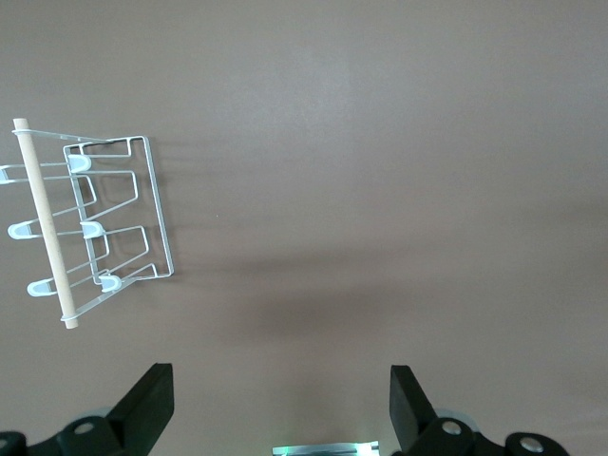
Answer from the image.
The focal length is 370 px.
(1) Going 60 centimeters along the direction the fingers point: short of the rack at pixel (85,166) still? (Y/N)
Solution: N
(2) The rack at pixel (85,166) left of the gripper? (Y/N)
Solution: Y
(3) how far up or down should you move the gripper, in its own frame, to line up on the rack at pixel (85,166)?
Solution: 11.5 centimeters up
